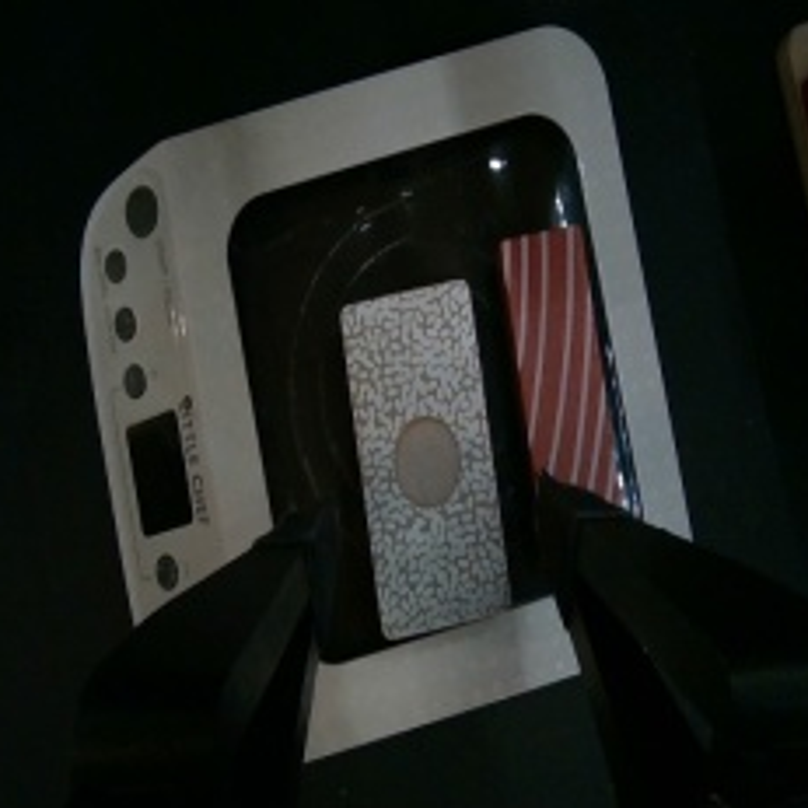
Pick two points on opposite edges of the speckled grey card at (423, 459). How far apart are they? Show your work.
Actual span ≈ 3.8 cm
Edge pixels: (363, 468), (488, 451)
Span in the image = sqrt((488 - 363)^2 + (468 - 451)^2) = 126 px
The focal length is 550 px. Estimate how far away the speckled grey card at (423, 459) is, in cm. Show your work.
Depth = focal length * actual span / span in the image = 550 * 3.8 / 126 = 16.6 cm
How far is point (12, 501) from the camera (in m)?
0.20
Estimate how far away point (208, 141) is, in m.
0.19
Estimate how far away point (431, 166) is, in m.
0.20
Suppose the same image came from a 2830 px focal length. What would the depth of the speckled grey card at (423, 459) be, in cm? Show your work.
Depth = focal length * actual span / span in the image = 2830 * 3.8 / 126 = 85.3 cm
